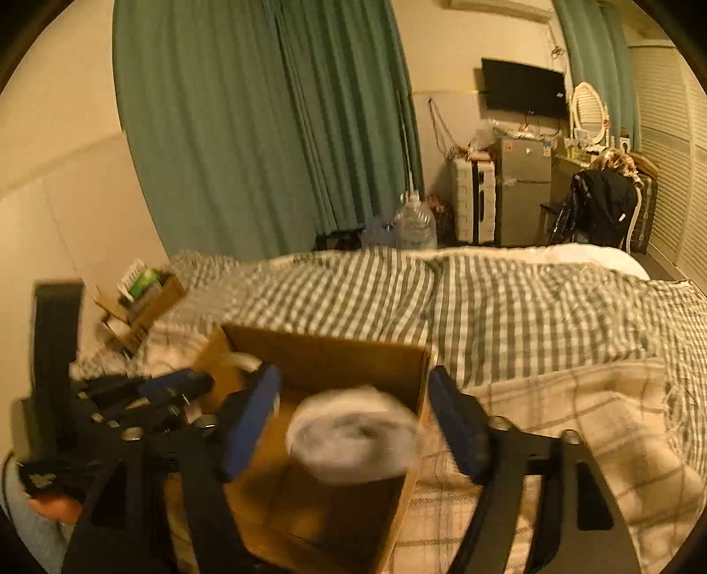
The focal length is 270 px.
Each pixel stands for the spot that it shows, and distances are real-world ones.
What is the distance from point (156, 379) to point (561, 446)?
0.847 ft

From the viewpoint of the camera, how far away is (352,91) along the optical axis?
170.5cm

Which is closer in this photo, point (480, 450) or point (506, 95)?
point (480, 450)

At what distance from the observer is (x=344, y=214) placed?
91.60 inches

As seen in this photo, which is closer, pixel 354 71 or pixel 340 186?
pixel 354 71

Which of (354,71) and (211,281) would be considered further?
(354,71)

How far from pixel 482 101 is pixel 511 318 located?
2.070 metres

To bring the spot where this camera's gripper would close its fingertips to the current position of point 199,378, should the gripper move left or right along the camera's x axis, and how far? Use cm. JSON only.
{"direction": "left", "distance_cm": 12.0}

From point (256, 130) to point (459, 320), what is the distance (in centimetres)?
160.3

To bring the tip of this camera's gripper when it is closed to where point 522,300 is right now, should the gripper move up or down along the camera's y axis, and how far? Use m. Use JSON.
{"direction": "up", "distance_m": 0.031}

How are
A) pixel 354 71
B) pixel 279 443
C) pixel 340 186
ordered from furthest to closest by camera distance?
1. pixel 340 186
2. pixel 354 71
3. pixel 279 443

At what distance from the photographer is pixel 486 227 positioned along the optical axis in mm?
1683

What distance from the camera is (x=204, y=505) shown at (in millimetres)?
47

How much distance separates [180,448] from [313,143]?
90.80 inches

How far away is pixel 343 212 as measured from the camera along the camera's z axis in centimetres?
231.8

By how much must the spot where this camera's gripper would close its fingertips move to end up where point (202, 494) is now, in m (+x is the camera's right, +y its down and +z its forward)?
(-0.042, 0.017, -0.079)

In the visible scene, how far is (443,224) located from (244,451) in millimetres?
1996

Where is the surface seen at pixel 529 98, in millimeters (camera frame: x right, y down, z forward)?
(1326, -1497, 1315)

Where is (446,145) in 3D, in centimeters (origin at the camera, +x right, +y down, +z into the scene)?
(70.8, -116.4, 178.0)

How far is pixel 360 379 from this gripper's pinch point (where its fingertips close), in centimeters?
13.2

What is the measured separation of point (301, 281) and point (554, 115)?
2.324 m

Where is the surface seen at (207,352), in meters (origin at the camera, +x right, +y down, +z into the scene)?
(-0.151, 0.058, 0.250)

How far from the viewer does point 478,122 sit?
159.9 cm

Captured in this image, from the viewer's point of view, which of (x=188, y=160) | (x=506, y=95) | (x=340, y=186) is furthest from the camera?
(x=340, y=186)

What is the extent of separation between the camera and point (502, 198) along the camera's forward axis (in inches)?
61.26

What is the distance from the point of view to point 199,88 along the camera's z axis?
822 mm

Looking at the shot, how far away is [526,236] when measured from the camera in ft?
5.371
